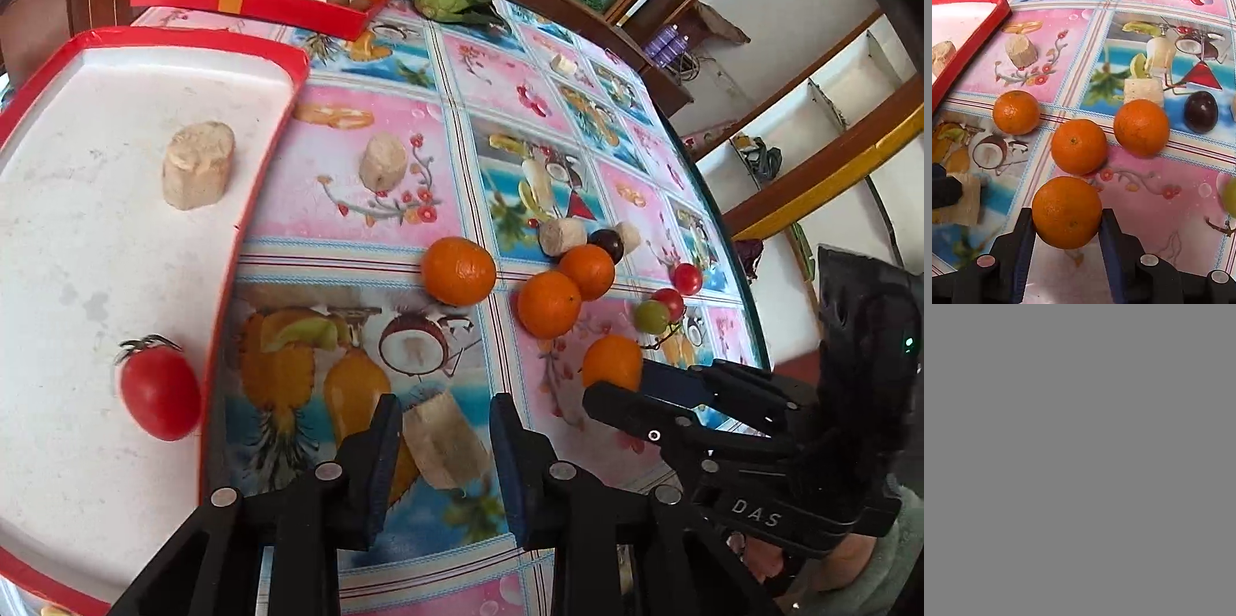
1. How far off is the dark plum @ (x=1200, y=111) from whoever took this picture? (Unit: cm)
14
2. From where the camera stands, is the point at (x=1126, y=87) or the point at (x=1068, y=191) closer?
point at (x=1068, y=191)
3. So how far away from us is the point at (x=1041, y=216) in this picture? (Unit: cm)
11
4. the depth at the point at (x=1002, y=52)? (Unit: cm)
23
5. Okay, how far behind the point at (x=1182, y=278) does the point at (x=1234, y=1) sit? (Unit: cm)
14
6. What's the distance to the point at (x=1217, y=209) from the camera position? (Unit: cm)
14
7. Please compute the straight-line distance between the dark plum @ (x=1200, y=111) and the point at (x=1234, y=1). (Unit: cm)
20
8. Checking: how far is the point at (x=1041, y=216) from the point at (x=1002, y=52)? (Unit: cm)
20
